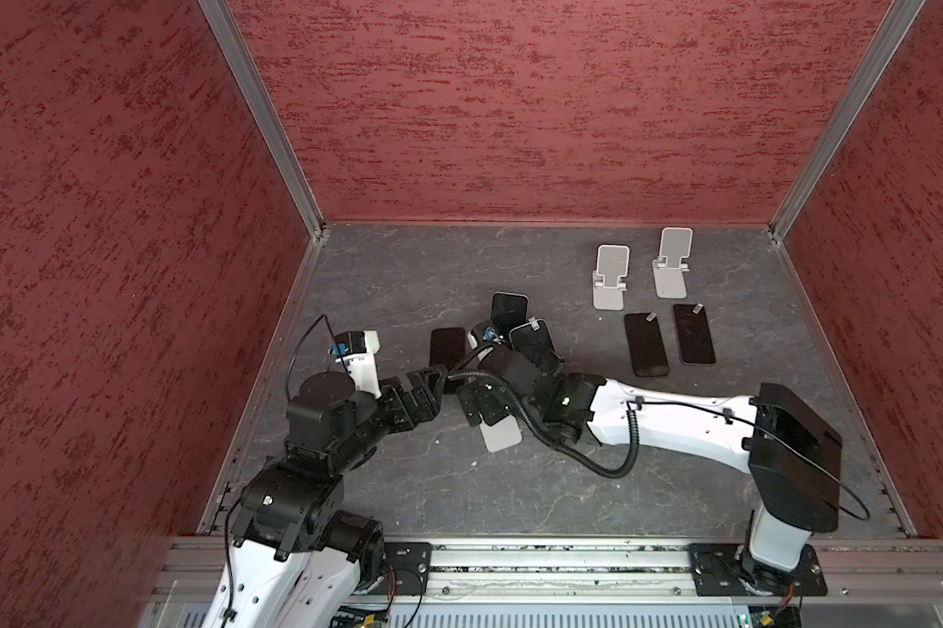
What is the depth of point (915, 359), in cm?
83.9
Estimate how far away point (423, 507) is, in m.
0.81
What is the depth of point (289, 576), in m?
0.47
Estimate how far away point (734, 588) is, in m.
0.74
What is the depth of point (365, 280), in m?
1.13
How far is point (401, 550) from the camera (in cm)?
76.4
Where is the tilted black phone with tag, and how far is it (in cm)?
(531, 341), 86.9 cm
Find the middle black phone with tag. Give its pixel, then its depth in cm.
(649, 352), 100.3 cm
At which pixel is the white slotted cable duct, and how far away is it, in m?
(403, 622), 0.714 m
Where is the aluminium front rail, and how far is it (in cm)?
(462, 570), 76.6 cm
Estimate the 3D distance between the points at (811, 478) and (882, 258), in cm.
65.3
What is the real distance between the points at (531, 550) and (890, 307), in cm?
77.6
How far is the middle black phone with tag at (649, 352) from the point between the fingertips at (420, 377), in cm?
49.6
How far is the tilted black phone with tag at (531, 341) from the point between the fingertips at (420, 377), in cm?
22.3
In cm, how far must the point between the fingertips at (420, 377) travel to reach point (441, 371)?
5.2
